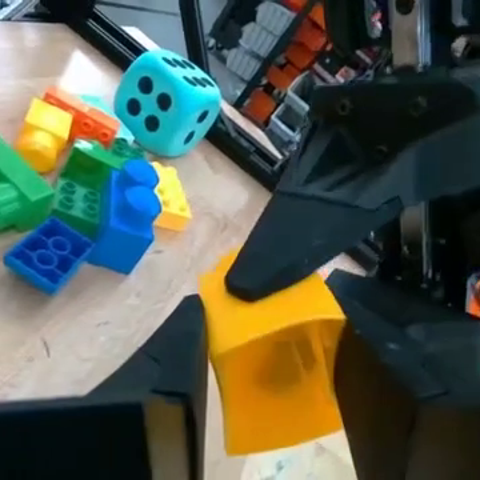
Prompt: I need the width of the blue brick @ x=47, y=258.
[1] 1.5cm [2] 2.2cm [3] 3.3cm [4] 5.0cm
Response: [3]

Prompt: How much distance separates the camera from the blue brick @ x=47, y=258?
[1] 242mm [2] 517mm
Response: [1]

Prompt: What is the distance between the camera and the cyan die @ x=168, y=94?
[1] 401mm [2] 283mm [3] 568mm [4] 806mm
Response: [1]

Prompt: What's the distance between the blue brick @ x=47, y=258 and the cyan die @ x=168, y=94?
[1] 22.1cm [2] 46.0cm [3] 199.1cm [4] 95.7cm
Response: [1]

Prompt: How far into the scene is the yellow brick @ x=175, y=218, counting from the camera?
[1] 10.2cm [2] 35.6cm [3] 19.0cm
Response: [2]

